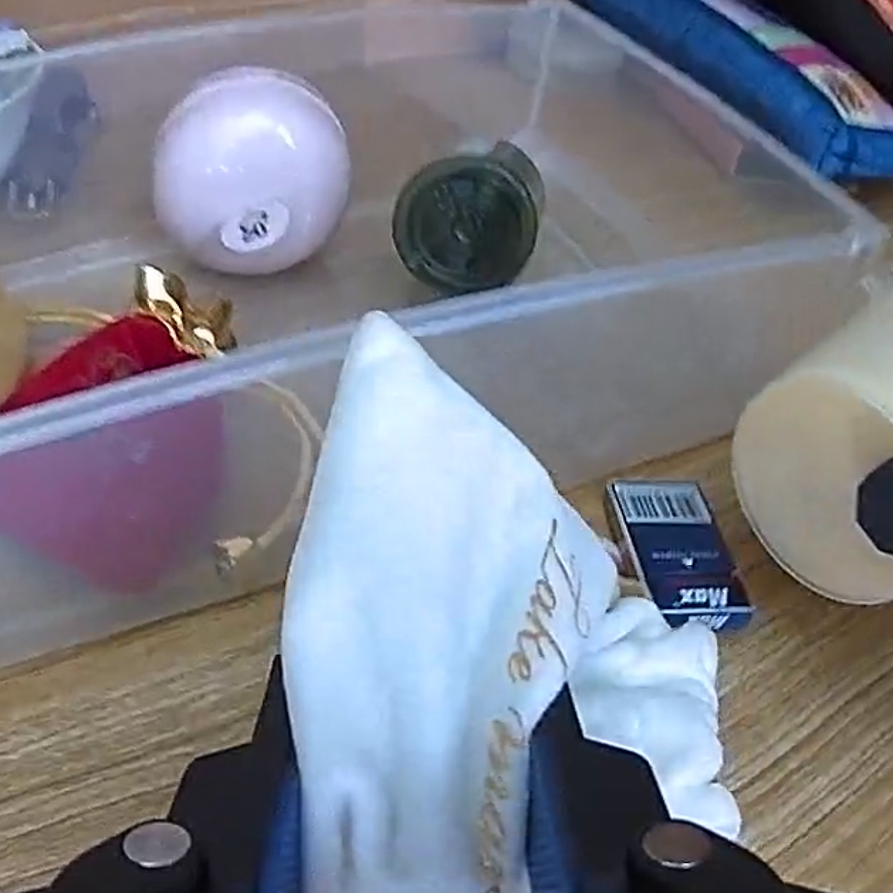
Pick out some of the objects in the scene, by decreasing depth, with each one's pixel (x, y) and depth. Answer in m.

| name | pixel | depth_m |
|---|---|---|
| dark green jar | [469, 220] | 0.236 |
| pink ball | [251, 176] | 0.234 |
| small blue box | [673, 541] | 0.215 |

